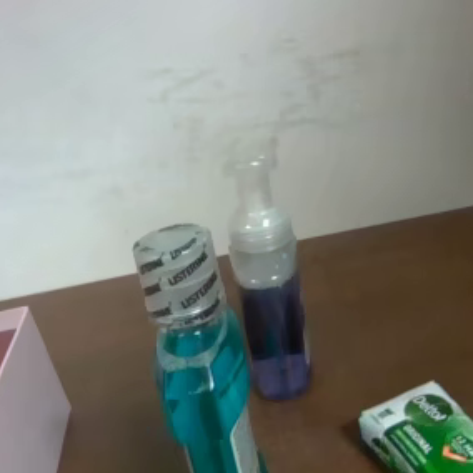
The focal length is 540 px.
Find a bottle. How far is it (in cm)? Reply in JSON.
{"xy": [204, 372], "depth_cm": 21.2}
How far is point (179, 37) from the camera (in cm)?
52.0
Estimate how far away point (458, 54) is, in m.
0.543
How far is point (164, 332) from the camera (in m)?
0.218
